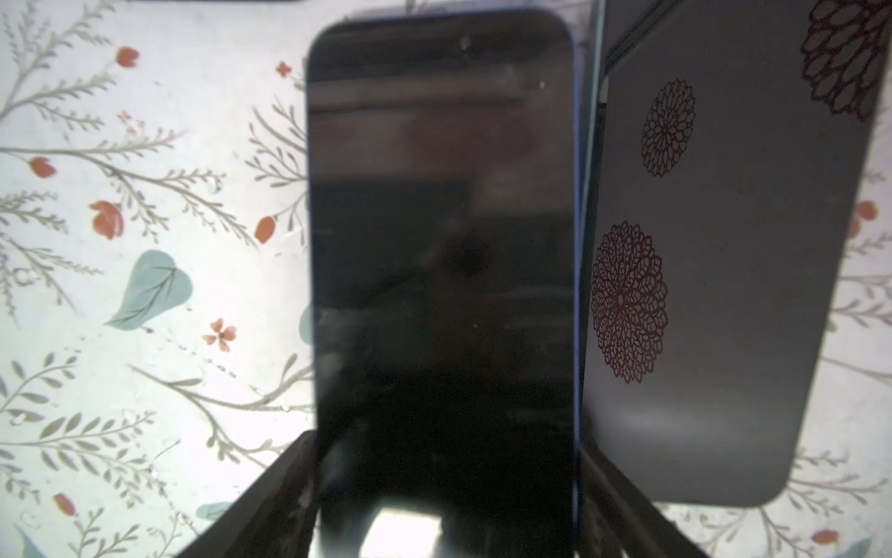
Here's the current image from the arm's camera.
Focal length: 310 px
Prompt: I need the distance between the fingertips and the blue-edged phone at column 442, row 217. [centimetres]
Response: 6.6 centimeters.

